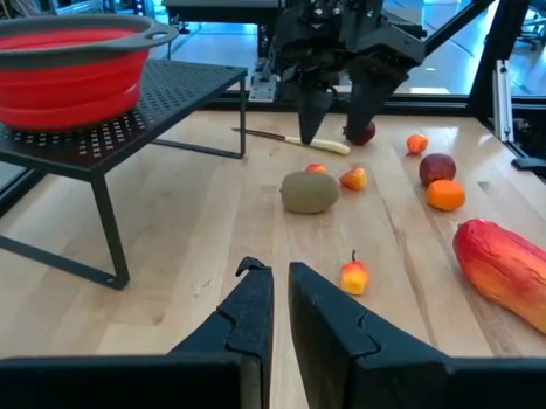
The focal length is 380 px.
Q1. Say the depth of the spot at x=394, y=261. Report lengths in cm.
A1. Around 40.6 centimetres

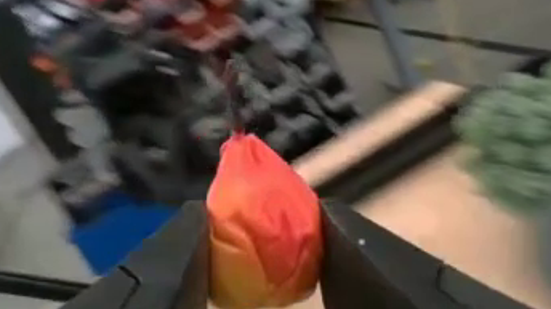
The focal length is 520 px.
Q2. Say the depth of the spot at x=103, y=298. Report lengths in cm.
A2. Around 6.4 centimetres

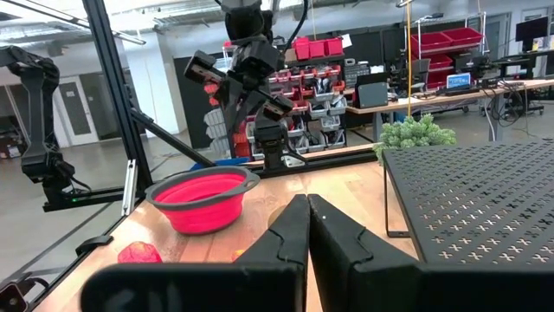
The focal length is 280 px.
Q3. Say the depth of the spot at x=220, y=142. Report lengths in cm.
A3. Around 337.1 centimetres

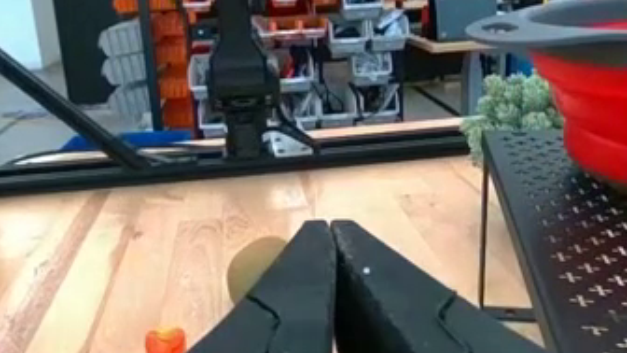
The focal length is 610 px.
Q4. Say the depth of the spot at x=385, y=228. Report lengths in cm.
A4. Around 61.8 centimetres

